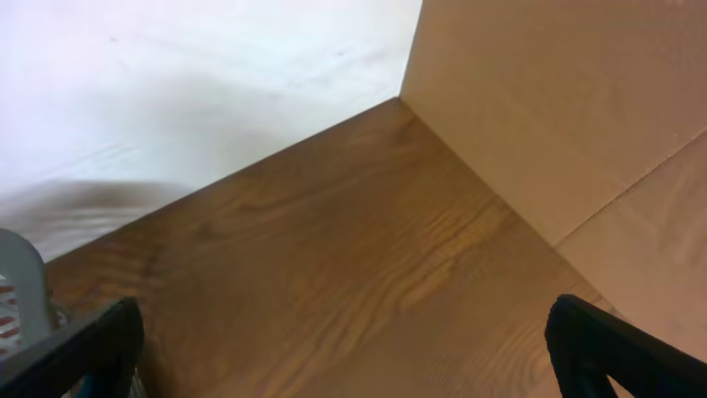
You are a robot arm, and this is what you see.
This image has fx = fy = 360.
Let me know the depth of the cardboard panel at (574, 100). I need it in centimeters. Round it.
45 cm
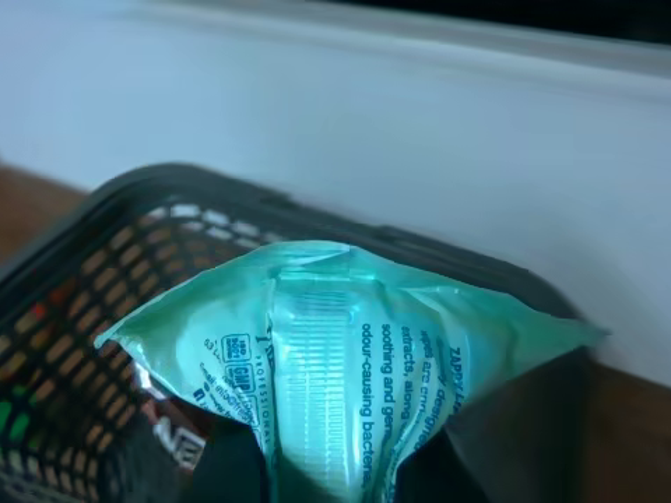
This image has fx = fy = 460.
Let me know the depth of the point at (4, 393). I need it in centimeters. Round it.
37 cm
